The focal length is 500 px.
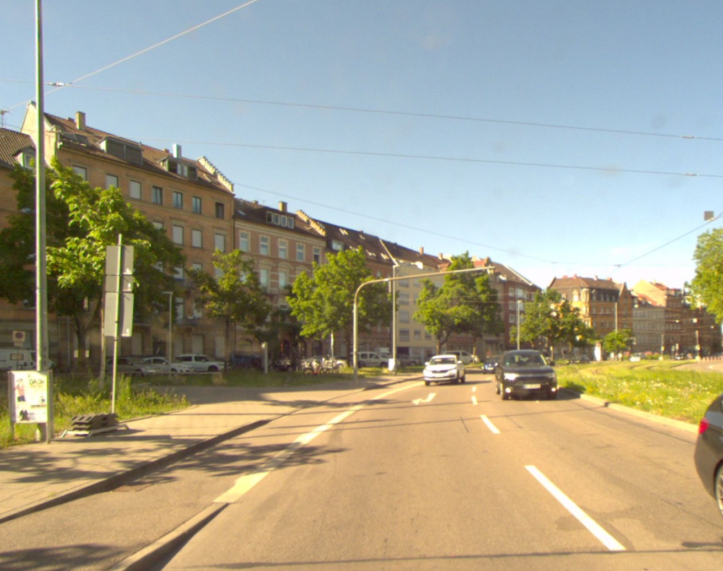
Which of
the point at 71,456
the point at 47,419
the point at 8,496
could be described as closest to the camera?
the point at 8,496

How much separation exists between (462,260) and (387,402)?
136 ft

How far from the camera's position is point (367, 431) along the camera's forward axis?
11.0 meters

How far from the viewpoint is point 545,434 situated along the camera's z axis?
9.43 m

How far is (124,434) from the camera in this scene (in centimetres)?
1062

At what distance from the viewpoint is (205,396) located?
20.2 meters

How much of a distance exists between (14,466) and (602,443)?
9.45 metres

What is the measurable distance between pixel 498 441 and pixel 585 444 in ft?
5.02

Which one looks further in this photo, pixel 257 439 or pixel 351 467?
pixel 257 439

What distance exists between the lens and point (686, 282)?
53074 mm

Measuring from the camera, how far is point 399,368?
4658 centimetres

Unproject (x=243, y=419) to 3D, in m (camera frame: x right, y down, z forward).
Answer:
(-3.11, 3.66, 13.49)

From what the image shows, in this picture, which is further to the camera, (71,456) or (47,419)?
(47,419)

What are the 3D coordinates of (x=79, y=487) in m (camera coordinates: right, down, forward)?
(-3.61, 2.64, 6.52)

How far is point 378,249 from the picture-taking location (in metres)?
75.0

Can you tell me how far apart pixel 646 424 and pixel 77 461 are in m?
10.9

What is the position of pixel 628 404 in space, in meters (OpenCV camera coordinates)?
(7.01, 3.08, 12.20)

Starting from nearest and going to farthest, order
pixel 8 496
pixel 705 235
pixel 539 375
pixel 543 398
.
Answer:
pixel 8 496 → pixel 539 375 → pixel 543 398 → pixel 705 235

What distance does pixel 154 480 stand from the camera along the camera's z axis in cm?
728

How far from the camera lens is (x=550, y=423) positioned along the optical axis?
10825 millimetres

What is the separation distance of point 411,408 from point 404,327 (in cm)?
6002

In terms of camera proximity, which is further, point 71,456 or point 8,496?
point 71,456

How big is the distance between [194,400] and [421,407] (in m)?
8.62
